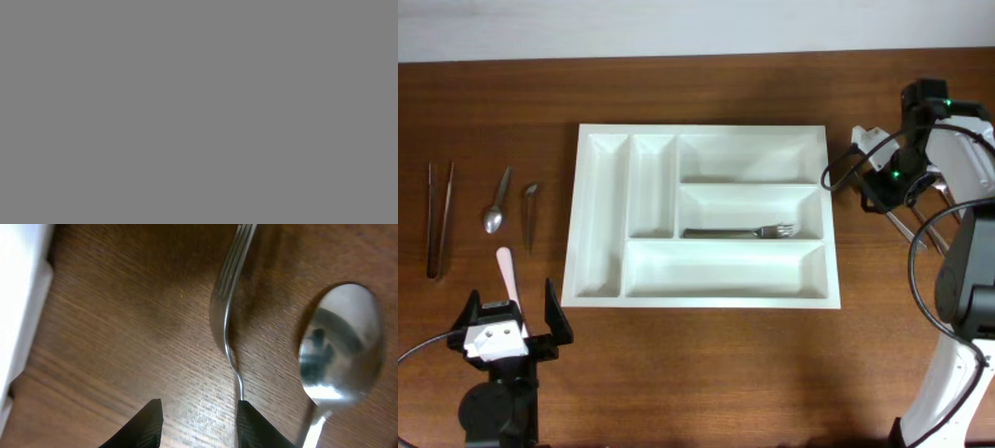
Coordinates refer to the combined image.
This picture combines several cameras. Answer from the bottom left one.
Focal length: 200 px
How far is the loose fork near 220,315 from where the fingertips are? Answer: 50 millimetres.
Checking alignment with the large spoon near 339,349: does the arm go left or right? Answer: Right.
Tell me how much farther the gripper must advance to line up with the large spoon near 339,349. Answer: 29 millimetres.
